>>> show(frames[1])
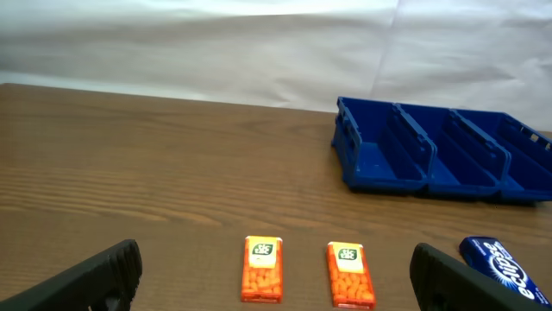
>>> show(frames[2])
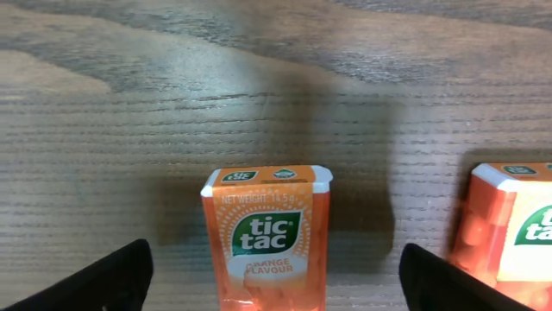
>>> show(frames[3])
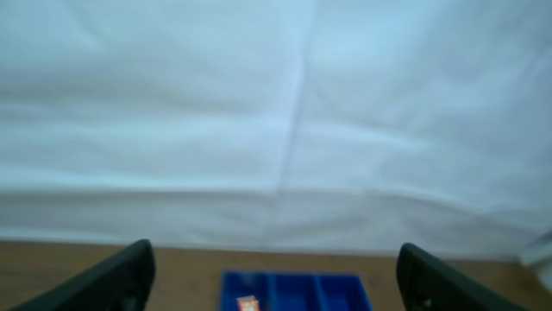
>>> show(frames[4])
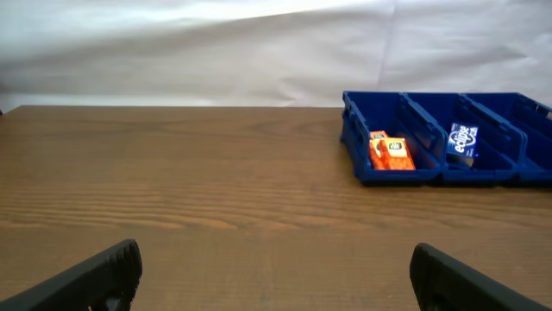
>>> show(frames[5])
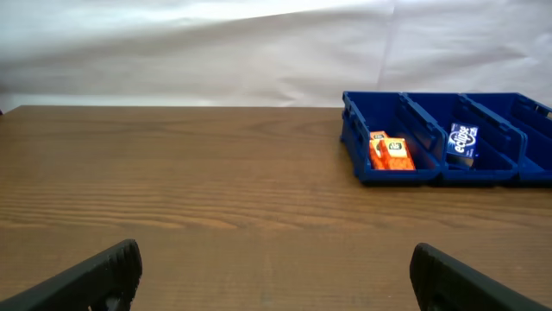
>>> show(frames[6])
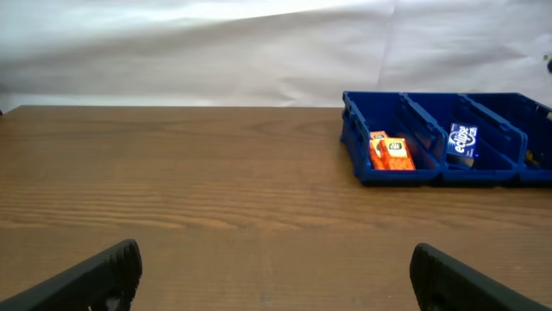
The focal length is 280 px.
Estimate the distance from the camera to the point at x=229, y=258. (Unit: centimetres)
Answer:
28.6 centimeters.
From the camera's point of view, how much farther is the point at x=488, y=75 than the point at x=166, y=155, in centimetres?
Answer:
10.7 centimeters.
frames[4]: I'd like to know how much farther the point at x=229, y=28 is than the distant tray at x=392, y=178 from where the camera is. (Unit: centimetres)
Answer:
15.5 centimeters.
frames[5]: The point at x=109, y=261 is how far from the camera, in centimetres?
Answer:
8.5 centimeters.
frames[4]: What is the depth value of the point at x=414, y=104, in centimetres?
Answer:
41.2 centimeters.
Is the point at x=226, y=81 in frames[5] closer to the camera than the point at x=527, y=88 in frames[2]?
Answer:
No.
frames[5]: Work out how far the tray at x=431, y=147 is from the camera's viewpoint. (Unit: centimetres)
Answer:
36.4 centimeters.
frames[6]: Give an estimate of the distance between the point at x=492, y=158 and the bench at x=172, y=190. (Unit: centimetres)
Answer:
44.1 centimeters.
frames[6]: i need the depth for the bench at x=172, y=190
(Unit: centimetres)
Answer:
37.8 centimeters.
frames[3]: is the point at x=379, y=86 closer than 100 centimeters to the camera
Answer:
Yes.
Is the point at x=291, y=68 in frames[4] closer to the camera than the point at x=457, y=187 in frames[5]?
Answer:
No.
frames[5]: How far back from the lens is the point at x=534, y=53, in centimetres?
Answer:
53.6 centimeters.
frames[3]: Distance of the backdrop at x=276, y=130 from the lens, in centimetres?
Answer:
52.4 centimeters.
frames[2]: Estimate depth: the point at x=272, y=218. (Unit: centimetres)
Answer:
8.3 centimeters.
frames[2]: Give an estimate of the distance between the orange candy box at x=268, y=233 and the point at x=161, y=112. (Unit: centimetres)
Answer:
4.9 centimeters.
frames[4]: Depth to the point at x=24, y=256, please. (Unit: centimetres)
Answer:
28.9 centimeters.
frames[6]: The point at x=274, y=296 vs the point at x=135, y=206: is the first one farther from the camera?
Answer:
No.
